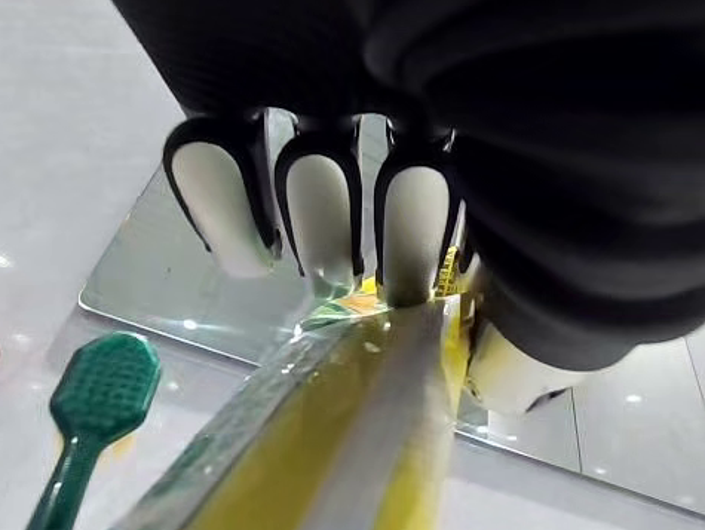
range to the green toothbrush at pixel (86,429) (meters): 0.114
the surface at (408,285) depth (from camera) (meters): 0.120
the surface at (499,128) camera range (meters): 0.062
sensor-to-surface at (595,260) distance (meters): 0.066
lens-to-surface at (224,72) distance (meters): 0.078
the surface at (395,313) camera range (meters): 0.115
